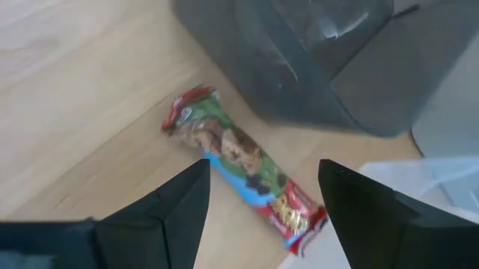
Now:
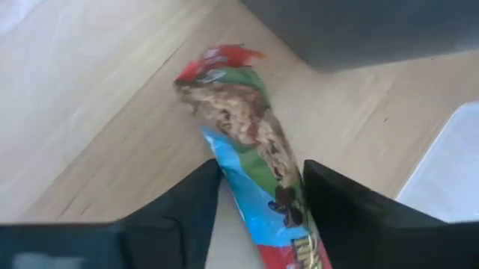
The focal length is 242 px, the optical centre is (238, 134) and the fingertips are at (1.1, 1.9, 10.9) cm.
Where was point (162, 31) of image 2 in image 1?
[159, 82]
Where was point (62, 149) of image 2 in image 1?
[62, 159]
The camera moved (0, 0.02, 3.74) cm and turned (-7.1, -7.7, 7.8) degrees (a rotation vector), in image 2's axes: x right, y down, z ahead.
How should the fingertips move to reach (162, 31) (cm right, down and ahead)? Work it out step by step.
Same point in image 1: (159, 82)
Lens distortion: small
With the camera's turn undone = (159, 82) rotated by (7.1, 7.7, -7.8) degrees = (183, 61)
Parallax in y = 61 − 31 = 30 px
Pixels from centre = 61 − 134 = -73 px
Depth = (focal length × move down − pixels from centre × move ahead) ÷ parallax = (242 × 0.02 − (-73) × 3.74) ÷ 30 = (4.84 − (-273.02)) ÷ 30 = 277.86 ÷ 30 = 9.3 cm
Right of the camera = (x − centre x) × depth ÷ focal length = (162 − 238) × 9.3 ÷ 242 = -2.9 cm
Down from the camera = (y − centre y) × depth ÷ focal length = (31 − 134) × 9.3 ÷ 242 = -4.0 cm
From the fingertips = (right, down, depth) − fingertips = (-2.9, -4.0, 9.3) − (1.1, 1.9, 10.9) = (-4.0, -5.9, -1.6) cm
Would the fingertips close on that exact spot? no
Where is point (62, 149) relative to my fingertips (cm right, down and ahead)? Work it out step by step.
Same point in image 1: (62, 159)
Lens distortion: small
With the camera's turn undone = (62, 159) rotated by (7.1, 7.7, -7.8) degrees = (111, 148)
Parallax in x = 111 − 62 = 49 px
Pixels from centre = 111 − 238 = -127 px
Depth = (focal length × move right − pixels from centre × move ahead) ÷ parallax = (242 × 0 − (-127) × 3.74) ÷ 49 = (0 − (-474.98)) ÷ 49 = 474.98 ÷ 49 = 9.7 cm
Right of the camera = (x − centre x) × depth ÷ focal length = (62 − 238) × 9.7 ÷ 242 = -7.1 cm
Down from the camera = (y − centre y) × depth ÷ focal length = (149 − 134) × 9.7 ÷ 242 = 0.6 cm
From the fingertips = (right, down, depth) − fingertips = (-7.1, 0.6, 9.7) − (1.1, 1.9, 10.9) = (-8.2, -1.3, -1.2) cm
Would the fingertips close on that exact spot? no
